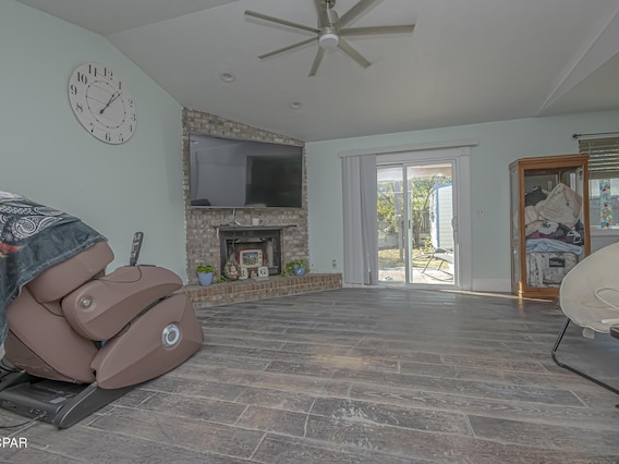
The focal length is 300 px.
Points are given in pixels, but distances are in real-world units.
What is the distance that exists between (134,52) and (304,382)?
3480mm

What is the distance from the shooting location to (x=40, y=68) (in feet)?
7.62

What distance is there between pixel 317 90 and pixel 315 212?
6.25 ft

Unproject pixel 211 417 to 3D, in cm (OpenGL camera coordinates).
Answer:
(-48, -91, -146)

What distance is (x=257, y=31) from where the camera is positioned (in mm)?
2746

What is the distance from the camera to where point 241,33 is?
9.08 ft

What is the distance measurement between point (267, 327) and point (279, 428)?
1.49 metres

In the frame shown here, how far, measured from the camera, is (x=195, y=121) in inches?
155

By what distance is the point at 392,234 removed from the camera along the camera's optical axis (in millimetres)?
4706

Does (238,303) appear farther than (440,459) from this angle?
Yes

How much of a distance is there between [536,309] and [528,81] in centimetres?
246

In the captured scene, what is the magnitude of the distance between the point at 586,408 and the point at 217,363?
6.77ft

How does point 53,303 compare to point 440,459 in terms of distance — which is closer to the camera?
point 440,459

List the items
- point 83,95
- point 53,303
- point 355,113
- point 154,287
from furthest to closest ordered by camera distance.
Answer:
point 355,113, point 83,95, point 154,287, point 53,303

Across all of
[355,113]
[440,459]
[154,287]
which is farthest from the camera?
[355,113]

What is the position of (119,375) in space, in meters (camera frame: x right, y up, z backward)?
(-1.02, -0.77, -1.58)

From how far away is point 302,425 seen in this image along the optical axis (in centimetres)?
140

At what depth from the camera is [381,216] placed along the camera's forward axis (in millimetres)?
4723

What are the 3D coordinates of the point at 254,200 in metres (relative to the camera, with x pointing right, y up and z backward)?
(-0.79, 0.44, -4.24)

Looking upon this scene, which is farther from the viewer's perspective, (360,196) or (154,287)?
(360,196)

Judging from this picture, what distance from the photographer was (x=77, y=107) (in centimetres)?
258

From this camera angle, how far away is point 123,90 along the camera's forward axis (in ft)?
9.89

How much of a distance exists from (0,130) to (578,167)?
5.67 metres
